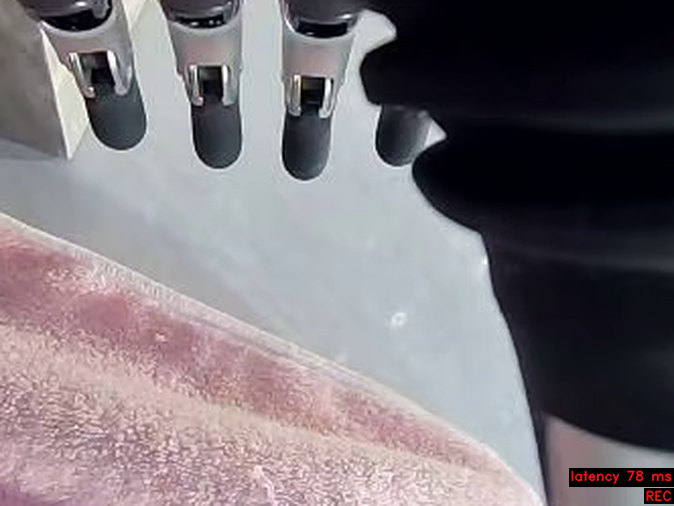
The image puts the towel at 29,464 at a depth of 0.190 m.
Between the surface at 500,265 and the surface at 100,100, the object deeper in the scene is the surface at 100,100.
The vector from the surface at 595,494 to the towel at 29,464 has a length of 0.179 m.
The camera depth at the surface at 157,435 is 0.205 m.
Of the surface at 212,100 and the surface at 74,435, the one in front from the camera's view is the surface at 212,100.
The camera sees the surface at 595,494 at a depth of 0.066 m.
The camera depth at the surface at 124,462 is 0.198 m.
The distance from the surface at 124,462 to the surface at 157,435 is 0.013 m.
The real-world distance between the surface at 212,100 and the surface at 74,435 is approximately 0.119 m.
